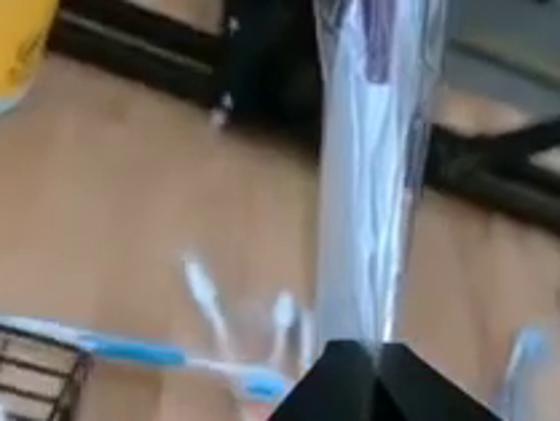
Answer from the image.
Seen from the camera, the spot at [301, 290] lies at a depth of 0.601 m.
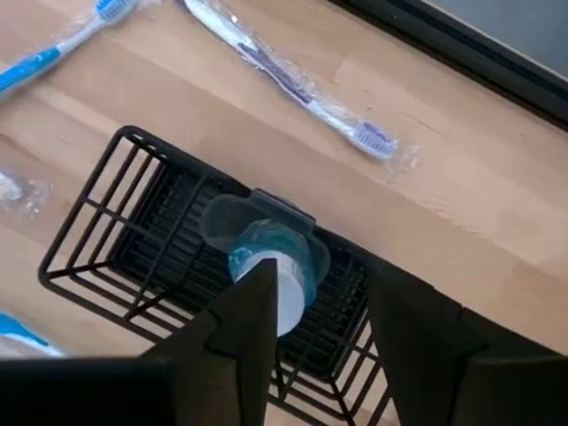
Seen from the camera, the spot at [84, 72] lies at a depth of 0.258 m.
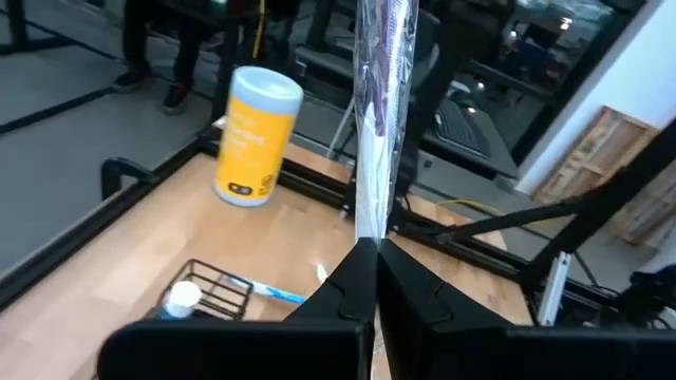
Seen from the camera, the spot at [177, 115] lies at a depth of 2.295 m.
